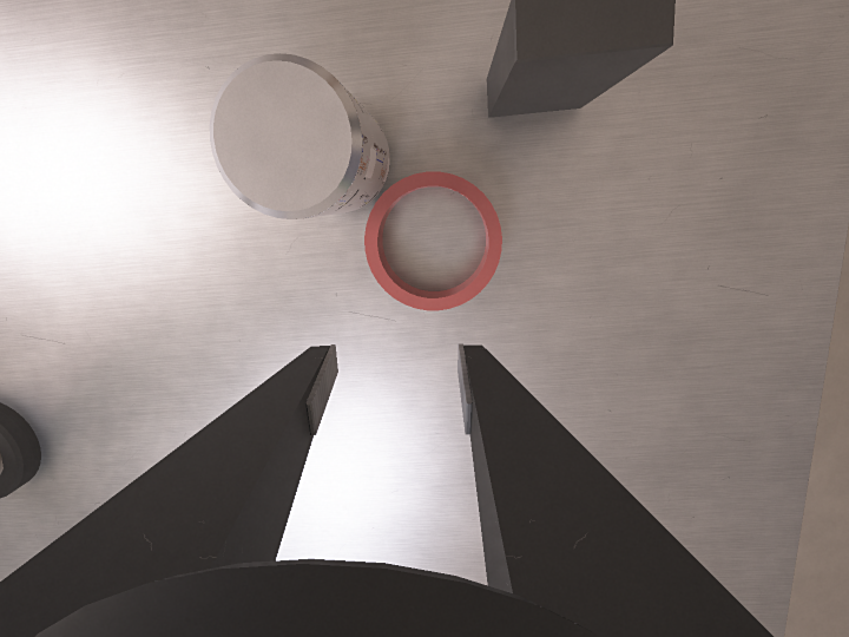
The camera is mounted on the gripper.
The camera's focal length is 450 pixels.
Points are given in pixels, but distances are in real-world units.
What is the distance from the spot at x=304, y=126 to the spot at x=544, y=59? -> 10.8 centimetres
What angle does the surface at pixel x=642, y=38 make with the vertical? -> 90°
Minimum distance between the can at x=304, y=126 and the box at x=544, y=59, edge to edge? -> 7.0 centimetres
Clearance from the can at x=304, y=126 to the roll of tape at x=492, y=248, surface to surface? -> 0.5 centimetres
